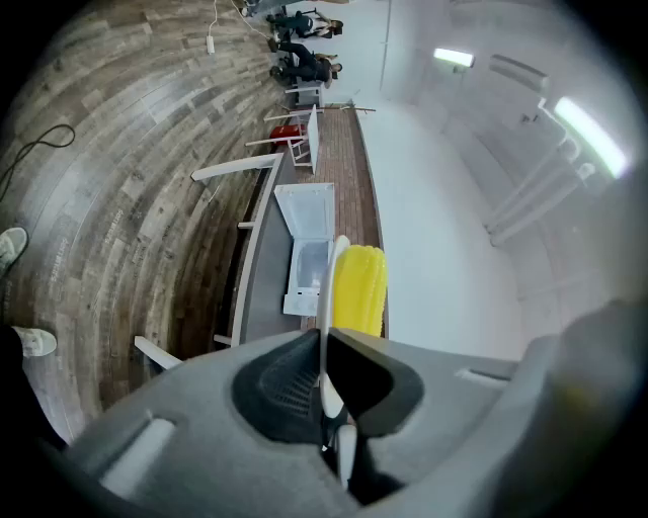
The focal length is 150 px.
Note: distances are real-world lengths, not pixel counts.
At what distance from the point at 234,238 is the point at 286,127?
6.236 feet

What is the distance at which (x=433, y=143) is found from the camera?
1.787 metres

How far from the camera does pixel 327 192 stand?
0.556m

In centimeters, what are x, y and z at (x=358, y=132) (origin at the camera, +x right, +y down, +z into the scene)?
(59.0, -210.9, 211.0)

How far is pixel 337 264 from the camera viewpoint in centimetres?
13.6

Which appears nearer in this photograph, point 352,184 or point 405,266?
point 405,266

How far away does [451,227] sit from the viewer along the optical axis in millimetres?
1242

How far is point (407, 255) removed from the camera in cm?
117.1

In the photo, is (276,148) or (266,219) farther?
(276,148)

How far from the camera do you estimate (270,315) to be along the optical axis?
583 millimetres

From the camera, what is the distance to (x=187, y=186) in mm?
777

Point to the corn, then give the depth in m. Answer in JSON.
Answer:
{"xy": [361, 287], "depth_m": 0.131}

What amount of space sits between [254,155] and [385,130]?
79.37 inches

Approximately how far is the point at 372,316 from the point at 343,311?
0.027 metres

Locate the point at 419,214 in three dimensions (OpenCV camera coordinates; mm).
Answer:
(926, -408, 1308)

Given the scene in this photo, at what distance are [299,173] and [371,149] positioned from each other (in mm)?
1002

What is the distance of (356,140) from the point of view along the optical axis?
200.8cm

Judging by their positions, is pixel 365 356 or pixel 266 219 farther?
pixel 266 219
